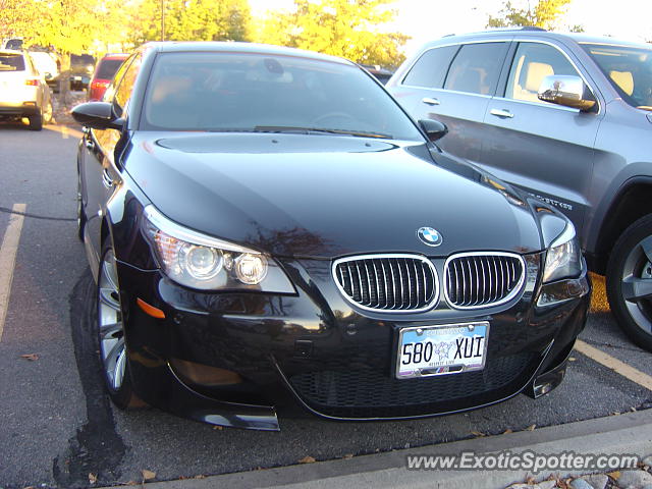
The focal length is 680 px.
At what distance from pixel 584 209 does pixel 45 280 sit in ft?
11.7

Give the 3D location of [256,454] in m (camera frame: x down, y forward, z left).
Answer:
(0.83, 2.71, 0.28)

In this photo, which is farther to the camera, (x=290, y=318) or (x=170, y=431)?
(x=170, y=431)

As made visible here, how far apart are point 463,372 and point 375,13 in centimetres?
4418

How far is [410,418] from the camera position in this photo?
2.51 meters

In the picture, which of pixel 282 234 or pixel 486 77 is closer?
pixel 282 234

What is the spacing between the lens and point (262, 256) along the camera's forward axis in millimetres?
2375

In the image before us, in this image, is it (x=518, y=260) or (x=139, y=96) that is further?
(x=139, y=96)

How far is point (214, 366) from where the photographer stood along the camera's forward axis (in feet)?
7.73

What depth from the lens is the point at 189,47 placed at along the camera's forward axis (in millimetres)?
4191

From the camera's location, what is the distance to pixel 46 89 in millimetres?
15719

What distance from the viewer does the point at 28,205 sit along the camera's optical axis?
6891 mm

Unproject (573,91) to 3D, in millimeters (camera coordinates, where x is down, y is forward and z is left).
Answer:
(-971, 4328, -1565)

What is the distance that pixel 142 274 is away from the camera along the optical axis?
2.47m

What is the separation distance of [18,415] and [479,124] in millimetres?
3816

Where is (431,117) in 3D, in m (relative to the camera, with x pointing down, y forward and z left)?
(-1.10, 5.90, -0.91)

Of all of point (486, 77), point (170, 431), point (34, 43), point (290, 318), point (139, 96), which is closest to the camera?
point (290, 318)

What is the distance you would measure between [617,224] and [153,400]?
3.01 meters

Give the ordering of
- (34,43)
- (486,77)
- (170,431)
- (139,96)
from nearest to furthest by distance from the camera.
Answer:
1. (170,431)
2. (139,96)
3. (486,77)
4. (34,43)

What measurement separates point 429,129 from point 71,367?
2.44 meters

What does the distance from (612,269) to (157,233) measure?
108 inches

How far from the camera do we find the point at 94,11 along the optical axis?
93.7 feet

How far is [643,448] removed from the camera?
2.86 meters
